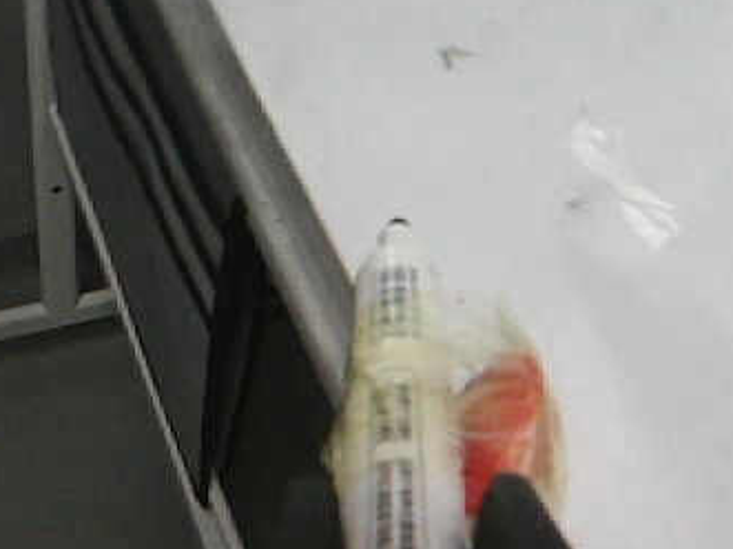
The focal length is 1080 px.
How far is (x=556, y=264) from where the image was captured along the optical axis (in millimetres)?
282

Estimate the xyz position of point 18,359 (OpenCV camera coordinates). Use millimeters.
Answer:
(-416, 102, 1331)

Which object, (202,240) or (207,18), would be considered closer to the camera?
(207,18)

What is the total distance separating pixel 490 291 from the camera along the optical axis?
0.292m

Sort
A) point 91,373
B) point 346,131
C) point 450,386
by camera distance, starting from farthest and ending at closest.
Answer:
point 91,373 > point 346,131 > point 450,386

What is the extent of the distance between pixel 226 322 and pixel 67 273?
0.740 m

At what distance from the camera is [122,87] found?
2.193ft

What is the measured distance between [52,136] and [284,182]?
30.23 inches

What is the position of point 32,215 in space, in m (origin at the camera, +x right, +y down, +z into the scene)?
(-0.375, -0.066, 1.242)

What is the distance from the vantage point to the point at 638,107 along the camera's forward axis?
280 mm

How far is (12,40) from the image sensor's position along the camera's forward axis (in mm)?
1043

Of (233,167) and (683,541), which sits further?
(233,167)

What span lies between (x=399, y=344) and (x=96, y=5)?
0.599 metres

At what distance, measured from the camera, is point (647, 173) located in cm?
27.4

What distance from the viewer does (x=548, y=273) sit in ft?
0.929

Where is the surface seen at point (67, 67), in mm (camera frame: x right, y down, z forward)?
(-231, -161, 857)

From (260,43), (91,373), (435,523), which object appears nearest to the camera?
(435,523)

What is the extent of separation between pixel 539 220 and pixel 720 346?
0.202ft

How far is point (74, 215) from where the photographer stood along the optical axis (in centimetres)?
117.6

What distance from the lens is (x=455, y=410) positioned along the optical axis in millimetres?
137

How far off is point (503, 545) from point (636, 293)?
0.589ft

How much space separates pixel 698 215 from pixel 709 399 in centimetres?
4.6

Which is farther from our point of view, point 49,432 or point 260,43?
point 49,432
